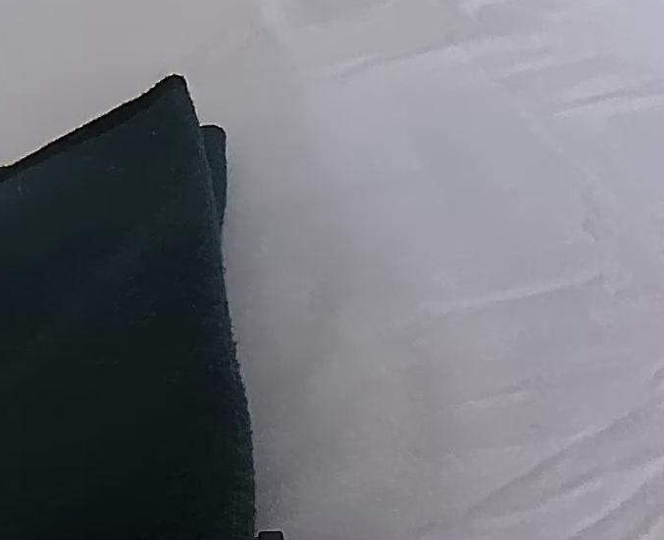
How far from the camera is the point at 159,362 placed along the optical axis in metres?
0.15

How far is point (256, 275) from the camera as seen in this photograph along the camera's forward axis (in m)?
0.20

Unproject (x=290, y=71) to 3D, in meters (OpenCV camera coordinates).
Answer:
(-0.018, -0.102, 0.301)

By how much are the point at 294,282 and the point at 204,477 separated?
8.4cm

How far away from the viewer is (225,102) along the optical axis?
0.943 ft

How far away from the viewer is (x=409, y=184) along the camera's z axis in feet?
0.76

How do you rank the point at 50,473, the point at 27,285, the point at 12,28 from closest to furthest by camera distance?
the point at 50,473 → the point at 27,285 → the point at 12,28

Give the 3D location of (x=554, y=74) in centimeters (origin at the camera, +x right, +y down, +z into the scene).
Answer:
(11.3, -10.3, 28.4)

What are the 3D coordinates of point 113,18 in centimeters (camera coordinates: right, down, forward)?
(-15.3, -19.9, 41.5)

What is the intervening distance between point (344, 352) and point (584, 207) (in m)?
0.11

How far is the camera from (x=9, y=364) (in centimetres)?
15.6

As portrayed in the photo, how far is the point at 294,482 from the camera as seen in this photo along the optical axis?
14.8cm

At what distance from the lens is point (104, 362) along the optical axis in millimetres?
153

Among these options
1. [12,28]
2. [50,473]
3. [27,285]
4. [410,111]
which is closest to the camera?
[50,473]

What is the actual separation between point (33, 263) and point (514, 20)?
0.979 feet

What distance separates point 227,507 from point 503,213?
0.482 feet

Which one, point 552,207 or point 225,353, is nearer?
point 225,353

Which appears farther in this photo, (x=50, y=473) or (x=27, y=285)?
(x=27, y=285)

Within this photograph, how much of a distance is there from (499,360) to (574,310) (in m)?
0.04

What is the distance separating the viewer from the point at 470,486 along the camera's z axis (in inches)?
5.67

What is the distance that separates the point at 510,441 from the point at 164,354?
9.4 cm

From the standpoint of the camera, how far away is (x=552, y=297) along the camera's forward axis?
7.42 inches

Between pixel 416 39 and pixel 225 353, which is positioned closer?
pixel 225 353
